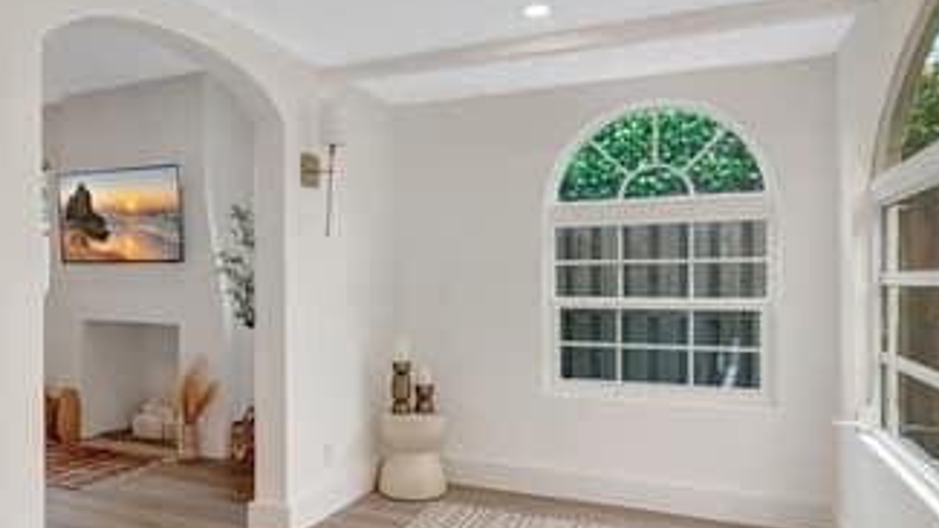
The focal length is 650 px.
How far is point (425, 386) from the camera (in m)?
4.016
